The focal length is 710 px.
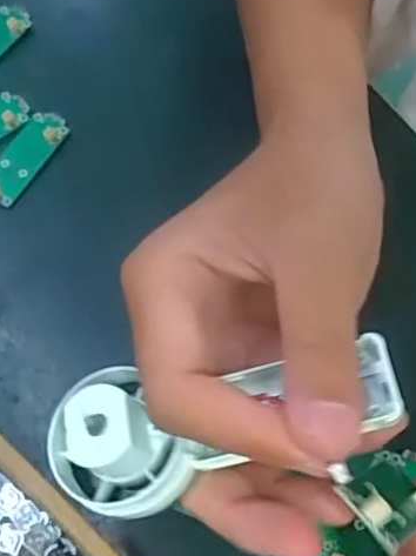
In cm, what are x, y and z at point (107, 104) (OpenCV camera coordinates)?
(-5.0, -8.5, 36.4)

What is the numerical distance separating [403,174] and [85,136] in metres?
0.155

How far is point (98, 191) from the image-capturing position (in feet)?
1.117

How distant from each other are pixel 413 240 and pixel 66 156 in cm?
17.3

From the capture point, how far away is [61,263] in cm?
32.1

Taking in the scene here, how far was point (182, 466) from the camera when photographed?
186mm

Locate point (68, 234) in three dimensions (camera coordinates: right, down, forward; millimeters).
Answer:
(-63, -19, 328)

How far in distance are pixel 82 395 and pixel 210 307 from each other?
49mm

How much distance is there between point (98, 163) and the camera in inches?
13.59

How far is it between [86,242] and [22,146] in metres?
0.054

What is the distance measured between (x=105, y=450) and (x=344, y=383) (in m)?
0.061

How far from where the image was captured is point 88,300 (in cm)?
31.6

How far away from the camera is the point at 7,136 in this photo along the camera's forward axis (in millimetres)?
338

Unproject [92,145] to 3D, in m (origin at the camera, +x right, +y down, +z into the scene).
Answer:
(-0.055, -0.062, 0.348)

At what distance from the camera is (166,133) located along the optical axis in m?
0.357

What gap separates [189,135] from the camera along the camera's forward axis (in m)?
0.355

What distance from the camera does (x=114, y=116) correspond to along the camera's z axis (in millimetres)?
359
